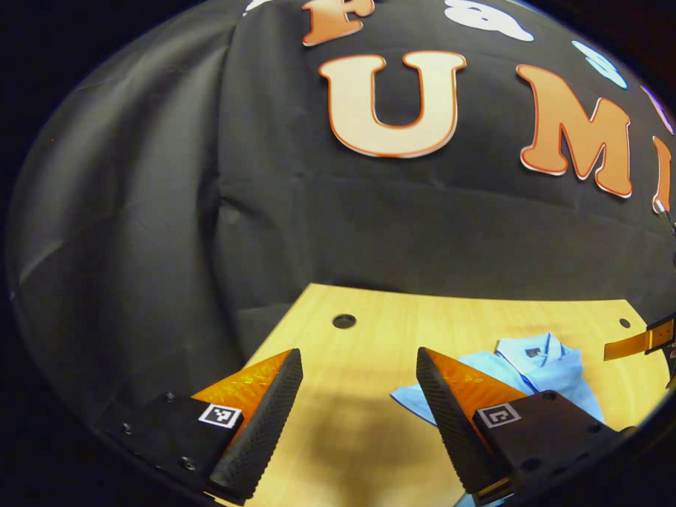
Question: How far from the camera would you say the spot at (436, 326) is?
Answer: 414 millimeters

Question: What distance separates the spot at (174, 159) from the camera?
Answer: 382 millimeters

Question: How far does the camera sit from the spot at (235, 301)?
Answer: 573 millimeters

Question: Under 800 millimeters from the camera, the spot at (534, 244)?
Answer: yes

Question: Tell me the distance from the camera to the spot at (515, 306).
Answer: 429 millimeters

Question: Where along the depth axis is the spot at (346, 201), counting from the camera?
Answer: 470 millimeters

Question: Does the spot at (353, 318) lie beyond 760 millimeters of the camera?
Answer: no

